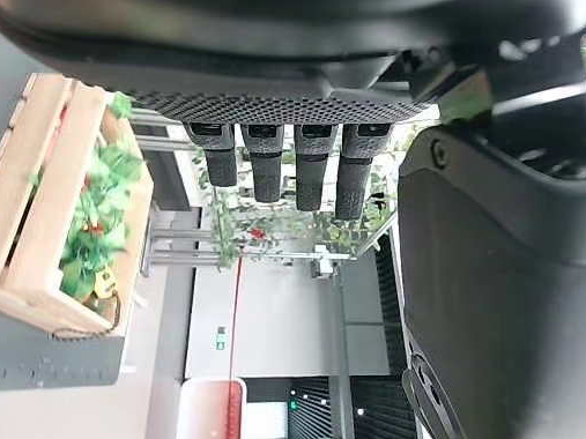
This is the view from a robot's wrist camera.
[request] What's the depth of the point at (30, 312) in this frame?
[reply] Along the camera's viewing axis, the point at (30, 312) is 54.2 cm out.
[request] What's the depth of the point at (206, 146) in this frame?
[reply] Along the camera's viewing axis, the point at (206, 146) is 14.5 cm out.
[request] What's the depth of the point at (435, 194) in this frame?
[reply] Along the camera's viewing axis, the point at (435, 194) is 7.7 cm out.
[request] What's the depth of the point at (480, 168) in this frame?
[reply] Along the camera's viewing axis, the point at (480, 168) is 6.5 cm out.
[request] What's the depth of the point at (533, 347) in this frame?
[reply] Along the camera's viewing axis, the point at (533, 347) is 6.7 cm out.
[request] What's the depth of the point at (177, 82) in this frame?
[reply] Along the camera's viewing axis, the point at (177, 82) is 6.7 cm out.
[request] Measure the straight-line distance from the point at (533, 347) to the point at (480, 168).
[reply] The direct distance between the point at (533, 347) and the point at (480, 168) works out to 3.6 cm.
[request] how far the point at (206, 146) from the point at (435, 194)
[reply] The 3D distance between the point at (206, 146) and the point at (435, 194) comes to 9.8 cm.
